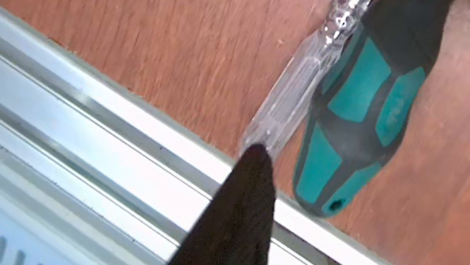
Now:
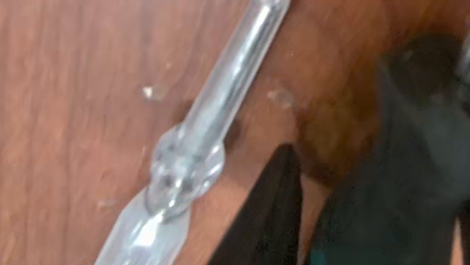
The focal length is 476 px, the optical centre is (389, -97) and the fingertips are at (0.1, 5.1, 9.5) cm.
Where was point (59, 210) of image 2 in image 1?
[255, 41]
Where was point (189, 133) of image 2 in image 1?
out of view
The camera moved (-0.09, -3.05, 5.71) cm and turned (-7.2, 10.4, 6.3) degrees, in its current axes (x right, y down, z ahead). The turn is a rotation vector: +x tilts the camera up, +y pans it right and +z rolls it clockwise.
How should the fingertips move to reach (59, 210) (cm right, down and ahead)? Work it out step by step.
Same point in image 1: (255, 41)
Lens distortion: small
Corrected for the turn = (255, 41) rotated by (7.2, -10.4, -6.3) degrees = (175, 4)
Shift in y = 4 - 210 = -206 px
Pixels from centre = 4 - (-97) = 101 px
Depth = (focal length * move down - pixels from centre * move ahead) / shift = (476 * (-3.05) - 101 * 5.71) / (-206) = (-1451.8 - 576.71) / (-206) = -2028.51 / (-206) = 9.8 cm
Right of the camera ~ -6.8 cm
Down from the camera ~ 5.9 cm
Offset = (right, down, depth) - fingertips = (-6.8, 5.9, 9.8) - (0.1, 5.1, 9.5) = (-6.9, 0.8, 0.3) cm
Is that point where the fingertips would close? no
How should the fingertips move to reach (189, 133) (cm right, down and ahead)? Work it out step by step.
Same point in image 1: out of view, so can't triangulate
Estimated depth ~ 9.4 cm
Right of the camera ~ -3.9 cm
Down from the camera ~ 4.2 cm
Offset = (right, down, depth) - fingertips = (-3.9, 4.2, 9.4) - (0.1, 5.1, 9.5) = (-4.0, -0.9, -0.1) cm
Is that point where the fingertips would close? maybe
